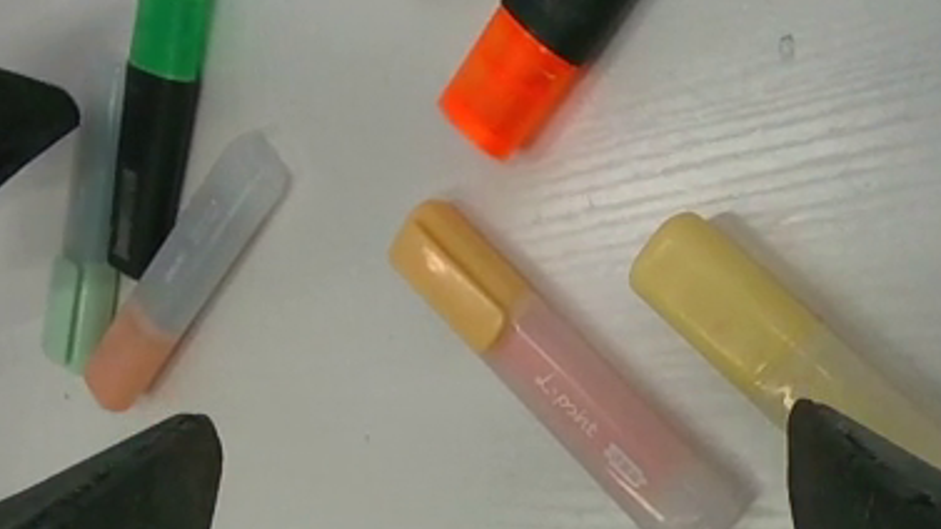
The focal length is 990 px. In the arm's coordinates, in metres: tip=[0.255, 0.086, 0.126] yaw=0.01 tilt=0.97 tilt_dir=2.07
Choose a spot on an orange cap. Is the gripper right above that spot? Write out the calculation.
Orange cap: at (510, 83)
Where the gripper would land: (727, 367)
Gap right in the picture: about -0.056 m
Gap up in the picture: about 0.068 m
Picture right, in the arm's axes = (cos(yaw), sin(yaw)) = (cos(0.01), sin(0.01)) = (1.000, 0.010)
Picture up, in the arm's axes = (-sin(yaw), cos(yaw)) = (-0.010, 1.000)
Move = gap right * picture right + gap up * picture up = -0.056 * (1.000, 0.010) + 0.068 * (-0.010, 1.000) = (-0.057, 0.067) m
Target = tip + move = (0.255, 0.086) + (-0.057, 0.067) = (0.198, 0.153) m
Length of the move = sqrt((-0.057)^2 + 0.067^2) = 0.088 m
Lined up (within 0.02 m)? 0.088 >= 0.02, so no
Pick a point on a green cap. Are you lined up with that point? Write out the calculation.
Green cap: at (175, 1)
Where the gripper would land: (727, 367)
Gap right in the picture: about -0.184 m
Gap up in the picture: about 0.106 m
Picture right, in the arm's axes = (cos(yaw), sin(yaw)) = (cos(0.01), sin(0.01)) = (1.000, 0.010)
Picture up, in the arm's axes = (-sin(yaw), cos(yaw)) = (-0.010, 1.000)
Move = gap right * picture right + gap up * picture up = -0.184 * (1.000, 0.010) + 0.106 * (-0.010, 1.000) = (-0.185, 0.104) m
Target = tip + move = (0.255, 0.086) + (-0.185, 0.104) = (0.070, 0.190) m
Length of the move = sqrt((-0.185)^2 + 0.104^2) = 0.212 m
Lined up (within 0.02 m)? 0.212 >= 0.02, so no
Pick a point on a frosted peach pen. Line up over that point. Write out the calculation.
Frosted peach pen: at (587, 405)
Where the gripper would land: (727, 367)
Gap right in the picture: about -0.039 m
Gap up in the picture: about -0.012 m
Picture right, in the arm's axes = (cos(yaw), sin(yaw)) = (cos(0.01), sin(0.01)) = (1.000, 0.010)
Picture up, in the arm's axes = (-sin(yaw), cos(yaw)) = (-0.010, 1.000)
Move = gap right * picture right + gap up * picture up = -0.039 * (1.000, 0.010) + (-0.012) * (-0.010, 1.000) = (-0.039, -0.012) m
Target = tip + move = (0.255, 0.086) + (-0.039, -0.012) = (0.216, 0.074) m
Length of the move = sqrt((-0.039)^2 + (-0.012)^2) = 0.041 m
Lined up before moving (within 0.02 m)? 0.041 >= 0.02, so no
